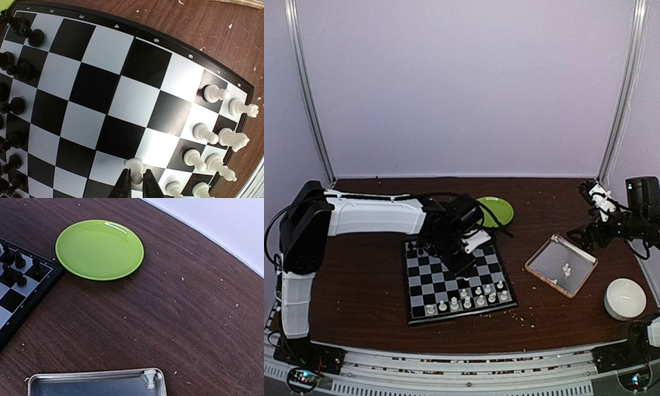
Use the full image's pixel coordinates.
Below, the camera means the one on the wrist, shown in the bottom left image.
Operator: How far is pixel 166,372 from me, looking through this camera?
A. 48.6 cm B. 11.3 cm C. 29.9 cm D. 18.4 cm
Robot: C
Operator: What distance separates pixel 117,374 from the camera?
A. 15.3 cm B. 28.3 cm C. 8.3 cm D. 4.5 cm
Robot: B
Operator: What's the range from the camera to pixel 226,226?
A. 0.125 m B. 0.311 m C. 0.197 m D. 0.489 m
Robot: D
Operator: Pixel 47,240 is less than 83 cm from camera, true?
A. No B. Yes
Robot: B
